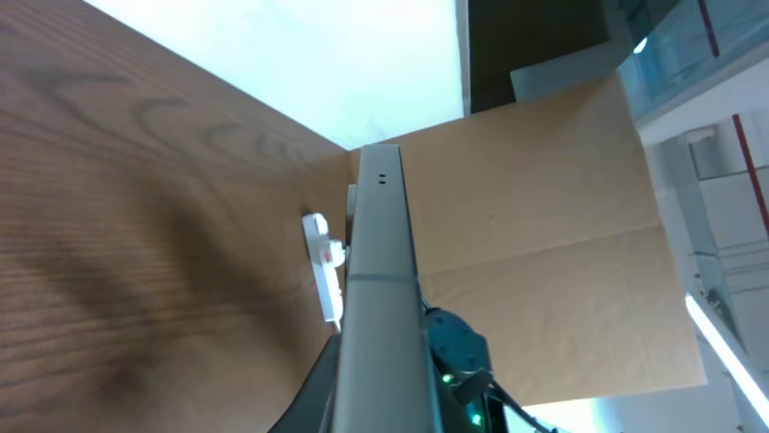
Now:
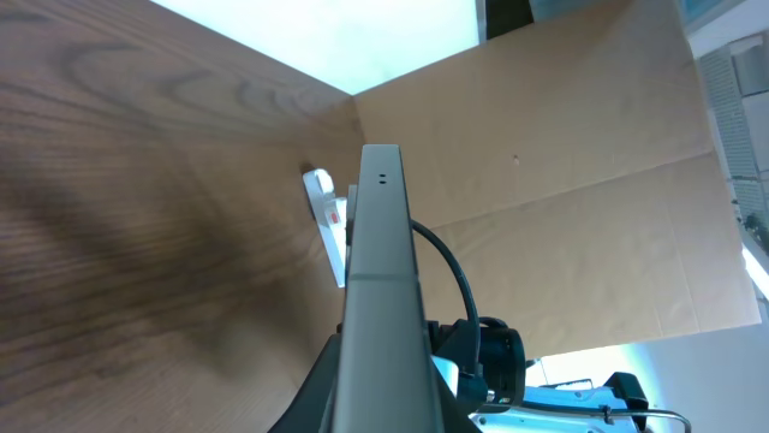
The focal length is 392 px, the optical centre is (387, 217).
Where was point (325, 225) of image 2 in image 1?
[318, 263]
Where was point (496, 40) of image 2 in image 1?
[480, 114]
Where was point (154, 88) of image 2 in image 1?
[195, 135]
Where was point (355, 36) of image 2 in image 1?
[358, 103]
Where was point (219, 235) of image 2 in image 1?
[231, 261]
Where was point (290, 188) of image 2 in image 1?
[290, 228]
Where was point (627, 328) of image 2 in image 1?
[589, 384]
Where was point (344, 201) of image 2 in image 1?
[337, 243]
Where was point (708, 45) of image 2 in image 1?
[667, 132]
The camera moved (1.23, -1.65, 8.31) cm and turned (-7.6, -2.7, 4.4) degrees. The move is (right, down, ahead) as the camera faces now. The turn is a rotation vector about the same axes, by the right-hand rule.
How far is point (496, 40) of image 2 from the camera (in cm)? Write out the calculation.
Same point in image 1: (480, 114)
Lens distortion: small
With the camera's turn undone = (480, 114) rotated by (7.6, 2.7, -4.4) degrees = (494, 46)
Shift in y = 46 − 40 = 6 px, too small to triangulate
Estimated depth ≈ 94.8 cm
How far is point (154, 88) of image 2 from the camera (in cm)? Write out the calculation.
Same point in image 1: (195, 135)
Lens distortion: small
With the camera's turn undone = (195, 135) rotated by (7.6, 2.7, -4.4) degrees = (204, 96)
Shift in x = 204 − 154 = 50 px
Pixels from centre = 204 − 387 = -183 px
Depth = (focal length × move right − pixels from centre × move ahead) / shift = (392 × 1.23 − (-183) × 8.31) / 50 = (482.16 − (-1520.73)) / 50 = 2002.89 / 50 = 40.1 cm
